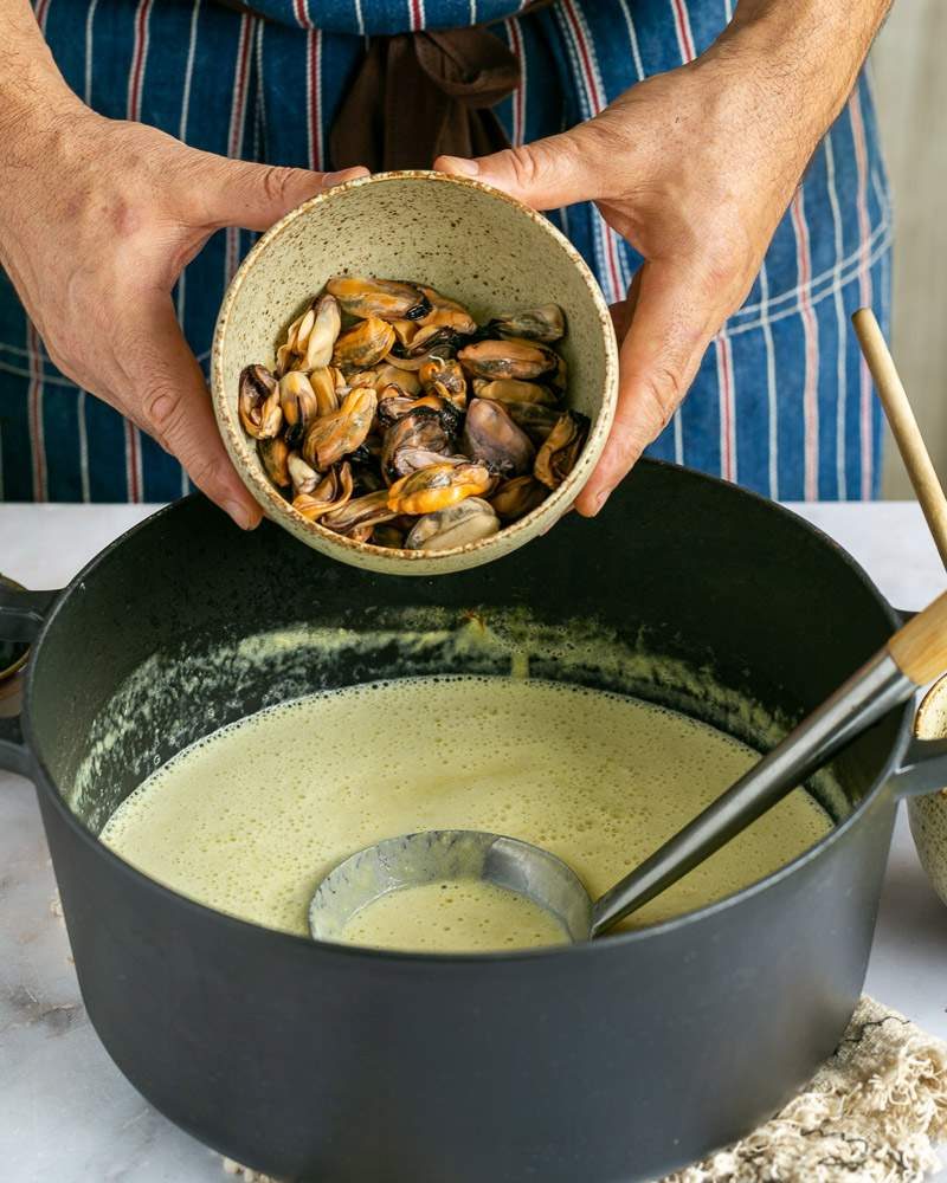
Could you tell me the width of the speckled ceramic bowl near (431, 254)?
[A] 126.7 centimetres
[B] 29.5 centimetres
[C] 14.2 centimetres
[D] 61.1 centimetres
[C]
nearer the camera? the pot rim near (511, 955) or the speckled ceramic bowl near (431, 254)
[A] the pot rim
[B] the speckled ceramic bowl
[A]
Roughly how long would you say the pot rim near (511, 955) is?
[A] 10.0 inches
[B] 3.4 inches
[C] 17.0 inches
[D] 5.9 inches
[A]
